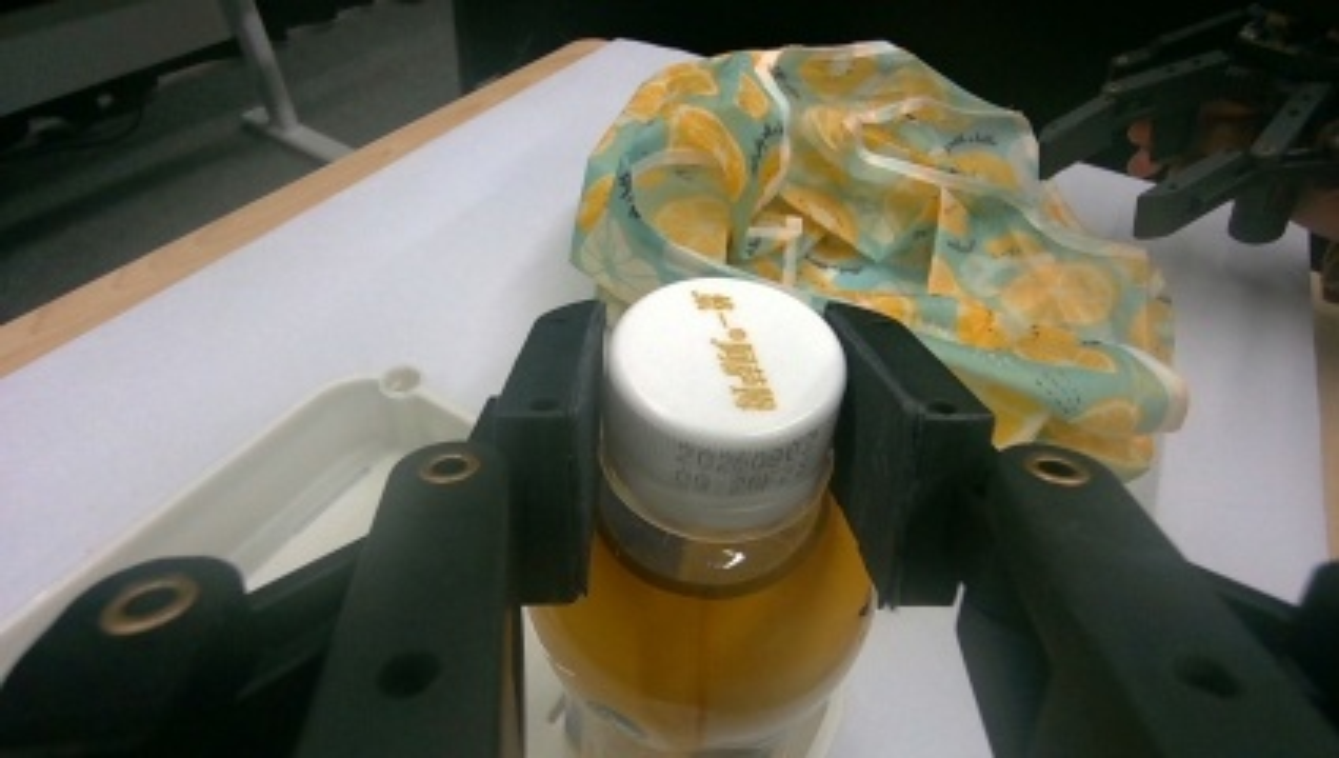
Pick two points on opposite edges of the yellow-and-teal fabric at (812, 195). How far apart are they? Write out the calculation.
True span ≈ 25.8 cm
Edge pixels: (616, 123), (1170, 327)
Span in pixels = √((1170 − 616)² + (327 − 123)²) = 590 px
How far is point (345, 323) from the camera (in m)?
0.329
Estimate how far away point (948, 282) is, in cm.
32.5
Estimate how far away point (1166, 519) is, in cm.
27.7
